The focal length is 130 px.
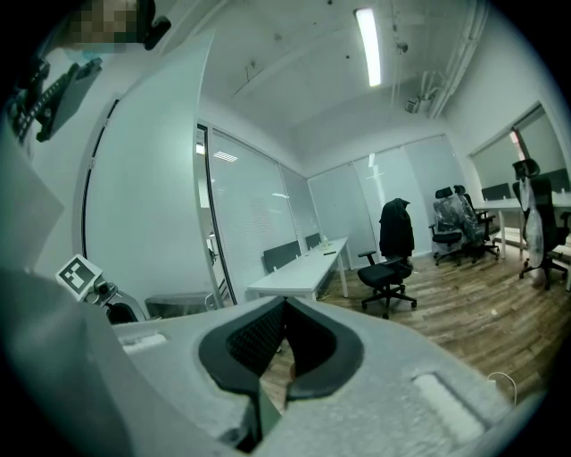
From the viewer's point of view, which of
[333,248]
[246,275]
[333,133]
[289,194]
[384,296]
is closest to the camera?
[246,275]

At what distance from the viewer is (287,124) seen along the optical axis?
2686 mm

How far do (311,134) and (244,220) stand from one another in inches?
111.79

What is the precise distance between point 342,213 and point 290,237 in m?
1.509

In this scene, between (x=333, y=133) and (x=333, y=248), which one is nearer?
(x=333, y=248)

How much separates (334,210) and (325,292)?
1.708m

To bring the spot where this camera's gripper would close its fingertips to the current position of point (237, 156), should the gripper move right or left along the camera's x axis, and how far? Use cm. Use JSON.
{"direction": "left", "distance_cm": 56.5}

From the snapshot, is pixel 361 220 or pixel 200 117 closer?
pixel 200 117

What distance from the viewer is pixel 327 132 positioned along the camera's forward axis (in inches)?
102.12

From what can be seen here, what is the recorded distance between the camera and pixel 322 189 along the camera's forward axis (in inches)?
115.22

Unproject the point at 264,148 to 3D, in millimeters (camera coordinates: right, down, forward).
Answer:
(-370, -1238, 1822)

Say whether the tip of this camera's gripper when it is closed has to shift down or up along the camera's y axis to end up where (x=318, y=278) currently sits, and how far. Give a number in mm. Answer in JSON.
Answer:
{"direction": "down", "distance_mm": 284}

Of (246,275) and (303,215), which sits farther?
(303,215)

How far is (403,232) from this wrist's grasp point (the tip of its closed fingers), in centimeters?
152.1

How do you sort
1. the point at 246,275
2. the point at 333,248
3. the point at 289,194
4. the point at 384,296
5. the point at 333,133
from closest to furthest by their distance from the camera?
the point at 246,275
the point at 384,296
the point at 333,248
the point at 289,194
the point at 333,133

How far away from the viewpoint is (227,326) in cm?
6.3

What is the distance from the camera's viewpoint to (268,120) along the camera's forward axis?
2108 millimetres

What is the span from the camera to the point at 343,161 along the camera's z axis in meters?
2.574

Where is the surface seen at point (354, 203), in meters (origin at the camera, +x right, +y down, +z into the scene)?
(1.367, -0.579, 2.615)

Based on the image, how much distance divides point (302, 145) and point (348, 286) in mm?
3162

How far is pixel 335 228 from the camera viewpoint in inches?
112.86

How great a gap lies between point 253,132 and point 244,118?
25.4 centimetres

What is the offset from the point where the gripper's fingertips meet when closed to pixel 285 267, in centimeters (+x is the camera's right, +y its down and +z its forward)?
(-2.8, 35.1, 134.7)

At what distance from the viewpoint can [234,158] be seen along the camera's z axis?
128.5 cm

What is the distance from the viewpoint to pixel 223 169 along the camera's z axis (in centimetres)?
114.1

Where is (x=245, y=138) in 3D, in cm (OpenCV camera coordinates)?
(-56.0, -119.1, 149.7)

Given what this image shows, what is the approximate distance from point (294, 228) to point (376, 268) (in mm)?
1236
